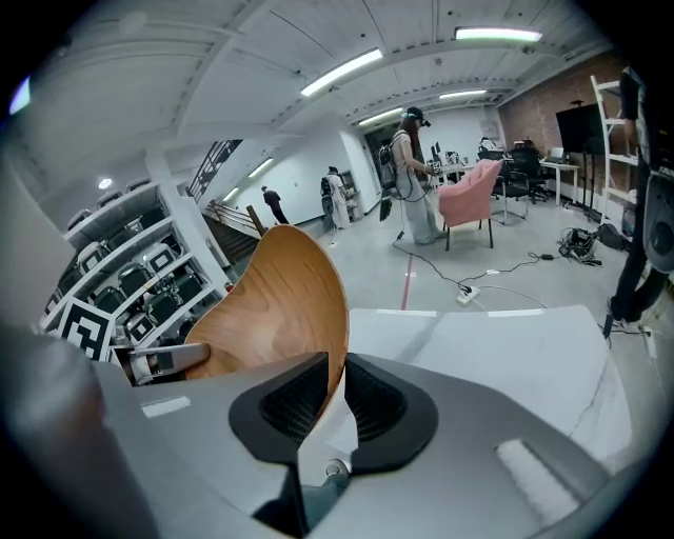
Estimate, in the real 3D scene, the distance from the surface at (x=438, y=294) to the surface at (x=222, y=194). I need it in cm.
701.6 cm.
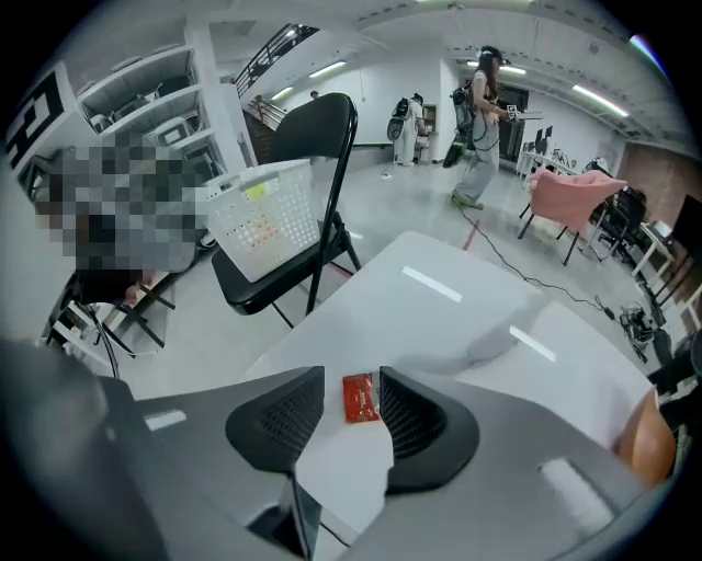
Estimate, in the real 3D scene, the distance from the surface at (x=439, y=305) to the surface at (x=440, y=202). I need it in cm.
174.4 cm.
